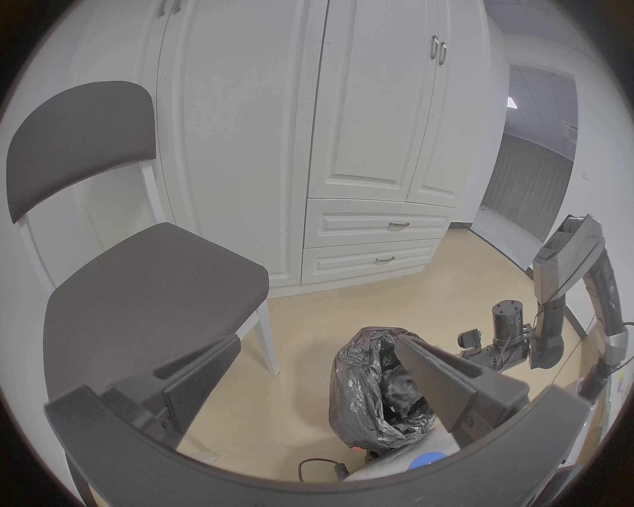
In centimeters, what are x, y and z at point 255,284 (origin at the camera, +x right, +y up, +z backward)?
(-8.2, -4.1, -21.9)

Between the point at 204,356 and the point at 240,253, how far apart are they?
20.64 inches

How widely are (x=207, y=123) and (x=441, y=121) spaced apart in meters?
0.755

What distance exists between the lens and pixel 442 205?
2.243ft

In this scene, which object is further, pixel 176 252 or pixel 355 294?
pixel 355 294

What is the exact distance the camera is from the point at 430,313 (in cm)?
72.7

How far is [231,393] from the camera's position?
40.0 cm

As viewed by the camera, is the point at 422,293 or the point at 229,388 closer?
the point at 229,388

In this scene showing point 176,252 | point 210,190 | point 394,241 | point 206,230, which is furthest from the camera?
point 394,241

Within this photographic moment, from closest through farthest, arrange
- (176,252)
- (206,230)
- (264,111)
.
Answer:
1. (176,252)
2. (264,111)
3. (206,230)

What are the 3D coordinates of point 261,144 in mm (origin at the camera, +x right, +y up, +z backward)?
(-138, 275, -373)

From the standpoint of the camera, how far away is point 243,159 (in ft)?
1.257

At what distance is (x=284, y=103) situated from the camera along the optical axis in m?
0.328

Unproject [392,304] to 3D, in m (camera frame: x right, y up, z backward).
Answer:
(0.368, -0.242, -0.765)

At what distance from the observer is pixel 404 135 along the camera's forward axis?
45.2cm

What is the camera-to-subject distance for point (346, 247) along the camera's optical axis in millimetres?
662

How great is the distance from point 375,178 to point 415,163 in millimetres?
184

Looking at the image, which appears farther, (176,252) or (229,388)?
(229,388)

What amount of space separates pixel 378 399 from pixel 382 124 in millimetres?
681

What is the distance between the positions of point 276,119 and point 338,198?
293mm

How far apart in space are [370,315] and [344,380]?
0.461 meters

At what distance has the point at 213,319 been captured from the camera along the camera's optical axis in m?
0.167

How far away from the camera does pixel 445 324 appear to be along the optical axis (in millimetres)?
666
